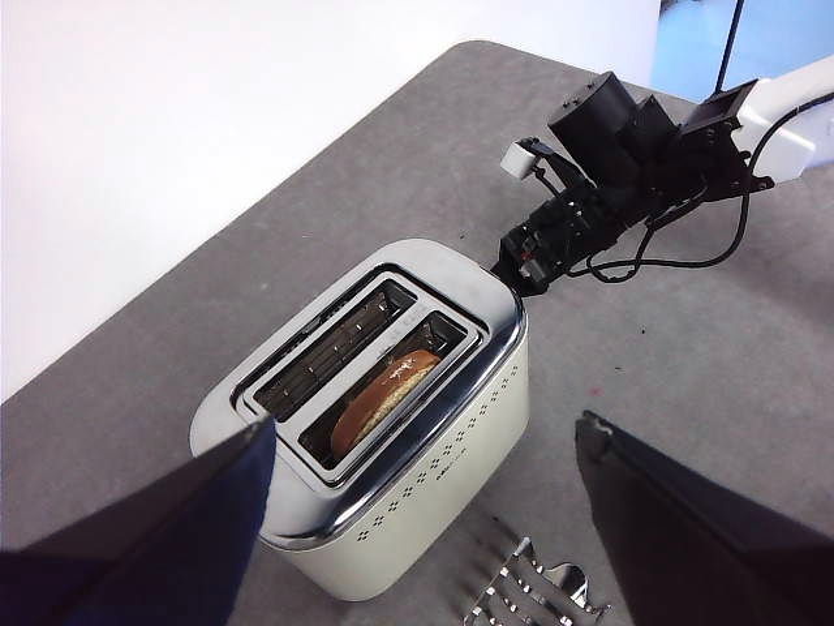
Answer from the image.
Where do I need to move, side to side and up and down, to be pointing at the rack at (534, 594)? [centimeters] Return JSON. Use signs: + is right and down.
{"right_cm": 8.9, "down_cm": 31.4}
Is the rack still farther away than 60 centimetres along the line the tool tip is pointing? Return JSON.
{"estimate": false}
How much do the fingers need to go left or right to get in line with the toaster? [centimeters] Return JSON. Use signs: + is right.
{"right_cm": -3.1}
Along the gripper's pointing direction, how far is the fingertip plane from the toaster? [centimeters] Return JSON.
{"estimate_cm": 22.6}
